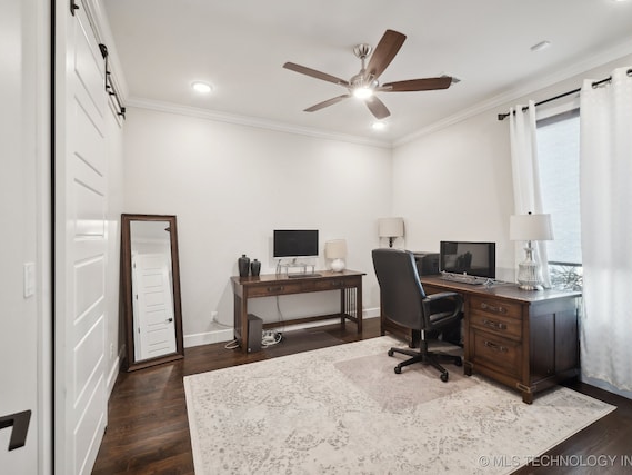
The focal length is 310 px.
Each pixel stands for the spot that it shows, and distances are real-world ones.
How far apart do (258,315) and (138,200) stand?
1.89m

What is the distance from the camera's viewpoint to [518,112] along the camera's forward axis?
2967 millimetres

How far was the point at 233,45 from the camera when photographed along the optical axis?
242cm

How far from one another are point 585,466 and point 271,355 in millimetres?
2539

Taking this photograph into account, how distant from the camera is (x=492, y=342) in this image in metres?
2.53

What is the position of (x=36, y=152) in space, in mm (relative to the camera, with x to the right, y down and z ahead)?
(-1009, -304, 1153)

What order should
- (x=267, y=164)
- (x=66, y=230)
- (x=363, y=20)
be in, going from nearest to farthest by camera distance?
(x=66, y=230)
(x=363, y=20)
(x=267, y=164)

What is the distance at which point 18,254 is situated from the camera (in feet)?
3.39

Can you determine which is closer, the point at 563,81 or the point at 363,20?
the point at 363,20

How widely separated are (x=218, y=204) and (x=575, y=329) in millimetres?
3777

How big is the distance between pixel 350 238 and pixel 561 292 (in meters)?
2.58

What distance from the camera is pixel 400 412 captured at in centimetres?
219

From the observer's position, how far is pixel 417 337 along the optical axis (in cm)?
345

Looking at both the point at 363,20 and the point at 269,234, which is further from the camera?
the point at 269,234

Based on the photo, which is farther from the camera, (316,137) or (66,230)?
(316,137)

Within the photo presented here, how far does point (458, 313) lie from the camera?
2781mm

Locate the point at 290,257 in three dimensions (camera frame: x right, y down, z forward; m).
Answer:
(-0.33, 0.26, 4.10)

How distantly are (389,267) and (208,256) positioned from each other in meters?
2.13

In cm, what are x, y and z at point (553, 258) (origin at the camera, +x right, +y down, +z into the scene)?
(221, 20, 282)

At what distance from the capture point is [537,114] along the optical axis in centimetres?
292

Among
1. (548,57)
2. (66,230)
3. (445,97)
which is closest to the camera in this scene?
(66,230)

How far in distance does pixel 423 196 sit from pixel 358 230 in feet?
3.44

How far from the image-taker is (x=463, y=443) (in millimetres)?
1856
